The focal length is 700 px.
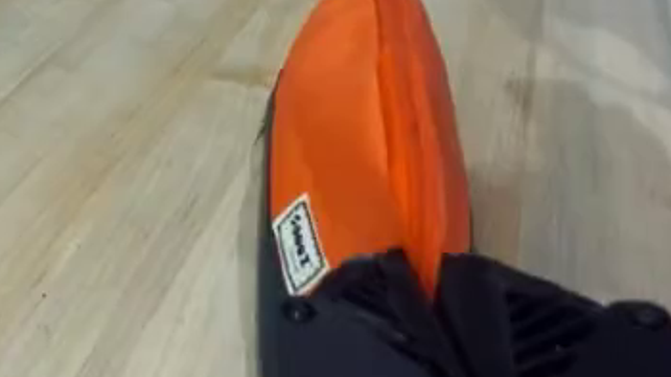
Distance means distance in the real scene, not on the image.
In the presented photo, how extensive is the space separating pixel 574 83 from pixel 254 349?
0.928 ft

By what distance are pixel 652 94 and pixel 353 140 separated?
0.29m

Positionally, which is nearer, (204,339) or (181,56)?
(204,339)

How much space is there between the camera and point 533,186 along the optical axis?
1.201ft

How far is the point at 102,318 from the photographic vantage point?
0.27 metres

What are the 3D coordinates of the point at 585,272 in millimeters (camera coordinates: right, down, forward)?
(111, 38, 324)

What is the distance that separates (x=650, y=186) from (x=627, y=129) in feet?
0.16

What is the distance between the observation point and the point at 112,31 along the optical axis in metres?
0.42

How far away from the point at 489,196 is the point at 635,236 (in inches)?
2.70

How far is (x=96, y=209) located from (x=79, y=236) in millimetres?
19

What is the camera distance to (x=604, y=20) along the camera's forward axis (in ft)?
1.70

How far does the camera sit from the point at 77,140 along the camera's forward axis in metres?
0.34

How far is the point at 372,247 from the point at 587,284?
0.14 meters

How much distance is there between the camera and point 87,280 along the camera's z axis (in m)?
0.28

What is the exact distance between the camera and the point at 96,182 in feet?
1.06

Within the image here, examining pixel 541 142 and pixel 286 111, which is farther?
pixel 541 142

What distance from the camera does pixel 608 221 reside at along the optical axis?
35.3cm

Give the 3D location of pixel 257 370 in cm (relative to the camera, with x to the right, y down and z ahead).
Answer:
(-2.9, 6.9, 25.8)

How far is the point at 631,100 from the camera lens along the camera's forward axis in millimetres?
441

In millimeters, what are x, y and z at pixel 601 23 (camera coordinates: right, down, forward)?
(182, -113, 513)

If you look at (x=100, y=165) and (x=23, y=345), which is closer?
(x=23, y=345)

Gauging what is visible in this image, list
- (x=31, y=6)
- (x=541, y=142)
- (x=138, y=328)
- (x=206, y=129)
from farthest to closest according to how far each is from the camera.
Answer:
(x=31, y=6) > (x=541, y=142) > (x=206, y=129) > (x=138, y=328)

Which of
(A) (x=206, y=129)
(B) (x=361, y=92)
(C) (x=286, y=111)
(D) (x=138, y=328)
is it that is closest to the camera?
(B) (x=361, y=92)
